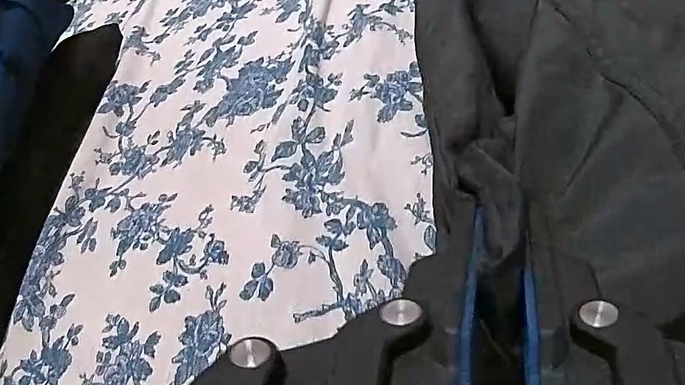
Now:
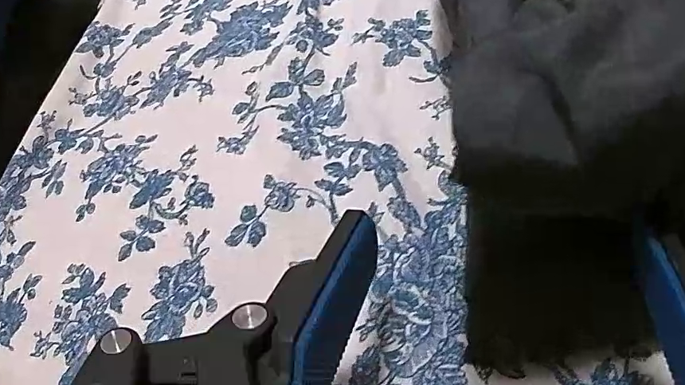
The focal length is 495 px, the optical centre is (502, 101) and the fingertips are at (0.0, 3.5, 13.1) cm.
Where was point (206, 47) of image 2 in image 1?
[217, 106]
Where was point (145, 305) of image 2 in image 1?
[174, 350]
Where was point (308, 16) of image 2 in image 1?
[308, 74]
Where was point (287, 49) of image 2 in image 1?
[290, 108]
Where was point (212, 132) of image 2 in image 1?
[225, 191]
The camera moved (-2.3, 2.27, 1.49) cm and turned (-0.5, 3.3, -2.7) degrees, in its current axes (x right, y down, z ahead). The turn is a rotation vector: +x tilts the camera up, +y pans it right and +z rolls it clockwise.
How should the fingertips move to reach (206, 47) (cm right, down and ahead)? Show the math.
Same point in image 1: (217, 106)
Lens distortion: too large to triangulate
Depth ≈ 23.9 cm
Right of the camera ≈ -16.5 cm
Down from the camera ≈ -3.0 cm
Offset = (right, down, depth) - fingertips = (-16.5, -3.0, 23.9) - (0.0, 3.5, 13.1) = (-16.5, -6.5, 10.8) cm
Is that point where the fingertips would close? no
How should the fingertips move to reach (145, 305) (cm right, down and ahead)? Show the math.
Same point in image 1: (174, 350)
Lens distortion: too large to triangulate
Depth ≈ 12.1 cm
Right of the camera ≈ -11.8 cm
Down from the camera ≈ 6.7 cm
Offset = (right, down, depth) - fingertips = (-11.8, 6.7, 12.1) - (0.0, 3.5, 13.1) = (-11.8, 3.2, -1.0) cm
Is that point where the fingertips would close? no
